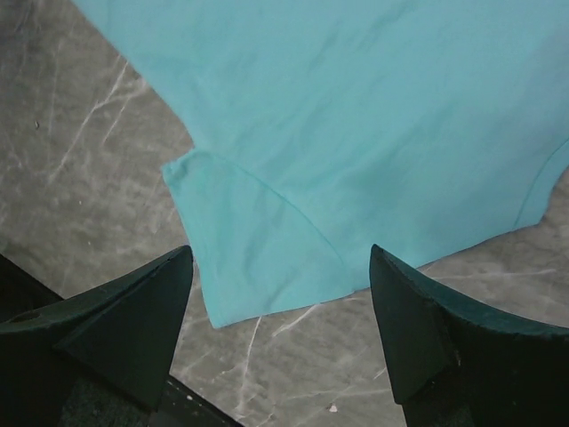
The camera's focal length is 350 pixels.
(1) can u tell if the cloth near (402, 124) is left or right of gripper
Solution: Right, no doubt.
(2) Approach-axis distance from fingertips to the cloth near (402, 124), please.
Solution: Around 0.134 metres forward.
